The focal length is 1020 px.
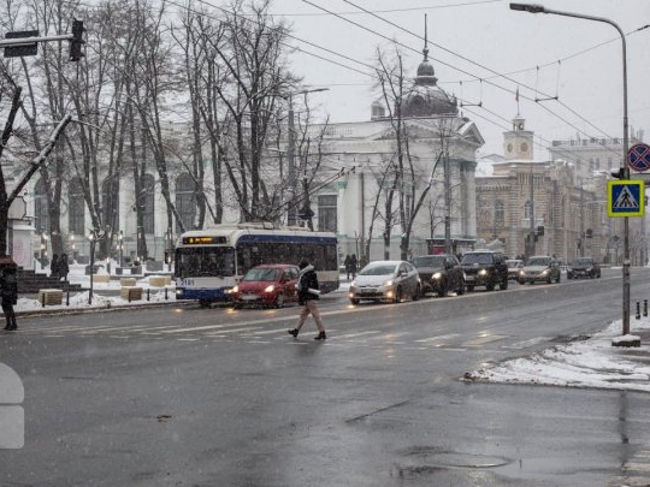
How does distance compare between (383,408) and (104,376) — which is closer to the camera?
(383,408)

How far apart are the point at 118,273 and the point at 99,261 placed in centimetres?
1149

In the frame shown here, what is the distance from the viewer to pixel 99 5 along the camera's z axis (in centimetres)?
5297

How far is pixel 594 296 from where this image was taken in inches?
1726

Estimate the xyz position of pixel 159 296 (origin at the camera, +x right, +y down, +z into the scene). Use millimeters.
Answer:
(-7092, 2270, 43469)

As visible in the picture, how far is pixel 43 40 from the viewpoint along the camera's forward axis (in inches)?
891

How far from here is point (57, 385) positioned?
13299 mm

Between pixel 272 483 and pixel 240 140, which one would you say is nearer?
pixel 272 483

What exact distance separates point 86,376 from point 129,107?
4316 cm

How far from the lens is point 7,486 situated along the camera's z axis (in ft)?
24.6

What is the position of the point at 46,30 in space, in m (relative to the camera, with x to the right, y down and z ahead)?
(-15.74, -12.04, 57.07)

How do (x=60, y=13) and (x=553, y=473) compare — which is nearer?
(x=553, y=473)

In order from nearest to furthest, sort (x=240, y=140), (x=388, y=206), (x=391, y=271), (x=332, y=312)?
(x=332, y=312)
(x=391, y=271)
(x=240, y=140)
(x=388, y=206)

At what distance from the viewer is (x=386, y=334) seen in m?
22.7

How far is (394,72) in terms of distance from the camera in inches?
2452

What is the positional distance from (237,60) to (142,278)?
653 inches

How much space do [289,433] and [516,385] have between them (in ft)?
16.8

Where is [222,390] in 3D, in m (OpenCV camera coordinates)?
(-1.32, 1.89, 13.05)

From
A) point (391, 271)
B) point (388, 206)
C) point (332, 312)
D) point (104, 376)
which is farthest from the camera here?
point (388, 206)

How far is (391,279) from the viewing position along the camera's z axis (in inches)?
1460

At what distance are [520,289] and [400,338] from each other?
107 feet

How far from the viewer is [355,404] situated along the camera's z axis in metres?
12.0

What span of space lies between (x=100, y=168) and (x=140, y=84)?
21241 mm
